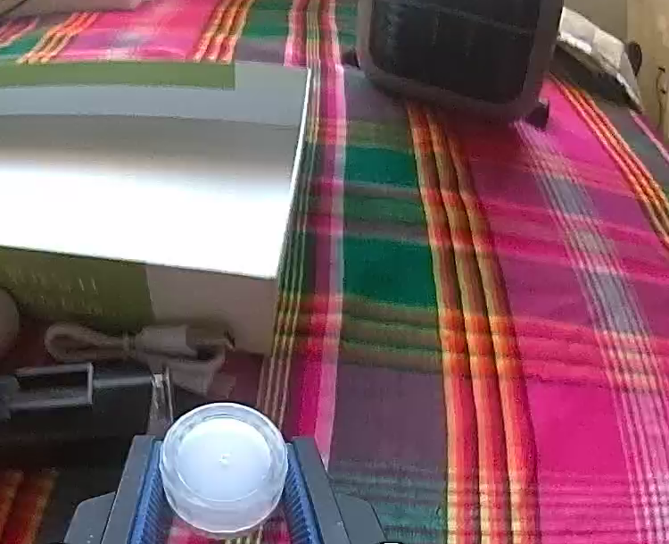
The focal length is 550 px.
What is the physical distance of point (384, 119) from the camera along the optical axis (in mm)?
307

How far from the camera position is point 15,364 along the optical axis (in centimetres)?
15.8

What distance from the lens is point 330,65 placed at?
0.35 metres

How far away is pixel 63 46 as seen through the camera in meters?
0.36

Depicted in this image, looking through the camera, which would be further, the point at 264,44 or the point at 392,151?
the point at 264,44

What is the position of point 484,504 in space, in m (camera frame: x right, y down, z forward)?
(0.047, 0.066, 0.149)

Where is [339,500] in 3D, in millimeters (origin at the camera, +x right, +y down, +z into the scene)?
(2, 40, 92)

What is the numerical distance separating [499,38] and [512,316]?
16.4 centimetres

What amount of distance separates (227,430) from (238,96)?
0.20m

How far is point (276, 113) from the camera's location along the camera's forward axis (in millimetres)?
273

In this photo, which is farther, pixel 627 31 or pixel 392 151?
pixel 627 31

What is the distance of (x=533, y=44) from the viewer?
275 mm

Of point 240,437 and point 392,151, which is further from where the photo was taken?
point 392,151

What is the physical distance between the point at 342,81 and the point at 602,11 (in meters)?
0.44

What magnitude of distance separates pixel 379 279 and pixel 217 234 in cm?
6.6

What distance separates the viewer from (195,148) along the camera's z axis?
0.26 m

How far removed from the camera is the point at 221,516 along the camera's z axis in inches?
3.92

